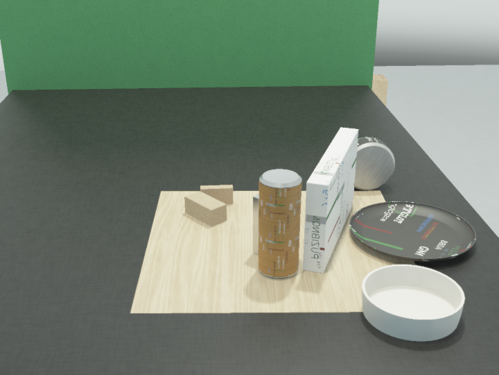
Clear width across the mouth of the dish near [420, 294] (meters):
0.111 m
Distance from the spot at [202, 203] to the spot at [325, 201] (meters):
0.236 m
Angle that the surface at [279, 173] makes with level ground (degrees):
0 degrees
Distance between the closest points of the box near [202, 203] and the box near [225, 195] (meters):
0.007 m
